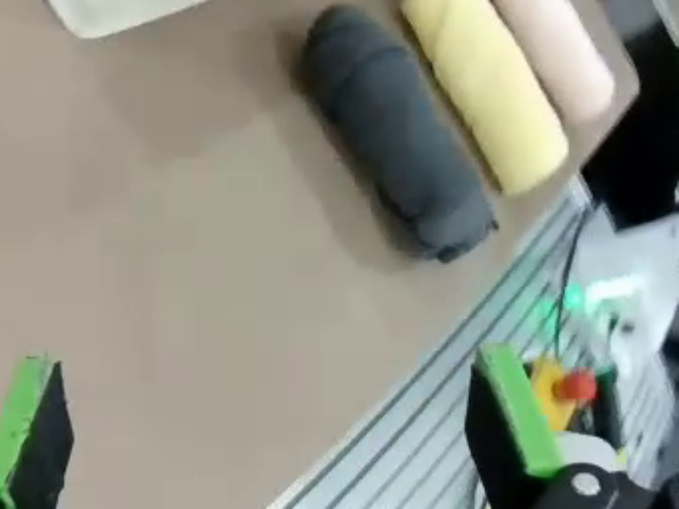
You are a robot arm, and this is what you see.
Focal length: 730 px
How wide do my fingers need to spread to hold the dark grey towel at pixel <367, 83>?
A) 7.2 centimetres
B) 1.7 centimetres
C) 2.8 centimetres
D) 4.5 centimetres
A) 7.2 centimetres
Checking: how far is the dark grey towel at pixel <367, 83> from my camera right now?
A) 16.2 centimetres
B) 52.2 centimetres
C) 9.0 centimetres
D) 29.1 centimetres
B) 52.2 centimetres
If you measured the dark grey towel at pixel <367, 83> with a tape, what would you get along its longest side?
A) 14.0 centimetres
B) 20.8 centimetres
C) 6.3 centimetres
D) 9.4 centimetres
B) 20.8 centimetres
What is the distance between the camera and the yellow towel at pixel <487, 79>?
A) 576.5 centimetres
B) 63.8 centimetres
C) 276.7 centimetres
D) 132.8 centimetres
B) 63.8 centimetres
